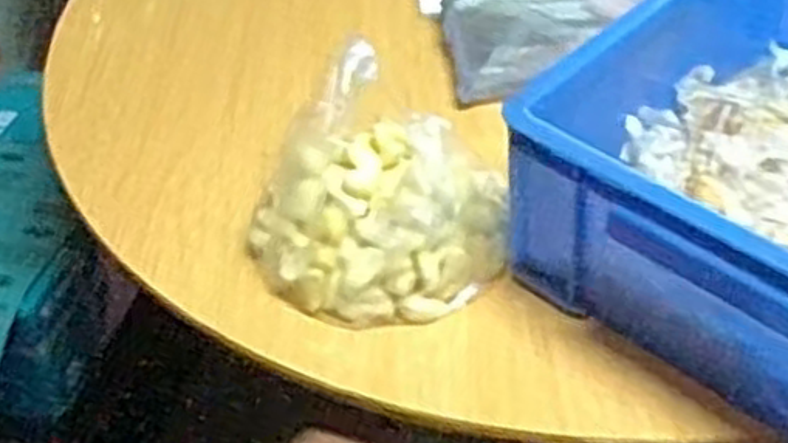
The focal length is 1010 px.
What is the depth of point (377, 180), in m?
0.537
